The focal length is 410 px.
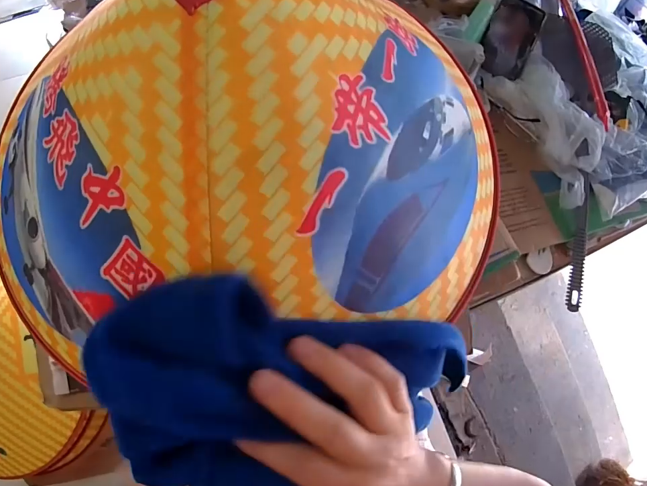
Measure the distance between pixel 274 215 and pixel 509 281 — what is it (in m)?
0.353

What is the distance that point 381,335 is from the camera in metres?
0.225

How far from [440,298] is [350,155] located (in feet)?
0.388

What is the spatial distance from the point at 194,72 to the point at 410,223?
0.456ft

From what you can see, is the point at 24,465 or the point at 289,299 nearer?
the point at 289,299

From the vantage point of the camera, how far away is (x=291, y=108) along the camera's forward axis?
0.176 meters

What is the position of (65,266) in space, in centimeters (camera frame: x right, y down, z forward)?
(-14.5, 1.1, 20.0)

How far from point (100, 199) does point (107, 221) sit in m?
0.012

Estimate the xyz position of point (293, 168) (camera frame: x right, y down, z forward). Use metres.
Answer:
(-0.013, -0.034, 0.185)

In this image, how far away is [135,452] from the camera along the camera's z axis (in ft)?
0.588

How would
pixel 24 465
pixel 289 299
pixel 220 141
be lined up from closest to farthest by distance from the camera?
pixel 220 141 < pixel 289 299 < pixel 24 465

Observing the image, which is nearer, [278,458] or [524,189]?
[278,458]

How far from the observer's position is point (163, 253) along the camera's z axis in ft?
0.615

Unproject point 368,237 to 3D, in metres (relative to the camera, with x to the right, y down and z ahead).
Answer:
(0.024, -0.003, 0.215)

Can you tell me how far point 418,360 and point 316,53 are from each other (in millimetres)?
178

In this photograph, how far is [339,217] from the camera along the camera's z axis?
0.666ft

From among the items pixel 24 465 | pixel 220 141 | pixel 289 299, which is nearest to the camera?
pixel 220 141

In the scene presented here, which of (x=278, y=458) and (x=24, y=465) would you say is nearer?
(x=278, y=458)

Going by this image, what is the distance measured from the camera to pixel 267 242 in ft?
0.631

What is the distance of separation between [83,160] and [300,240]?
118 millimetres

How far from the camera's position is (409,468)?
8.73 inches

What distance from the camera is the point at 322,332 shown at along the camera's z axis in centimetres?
21.5

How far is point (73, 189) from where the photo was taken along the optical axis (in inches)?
7.30
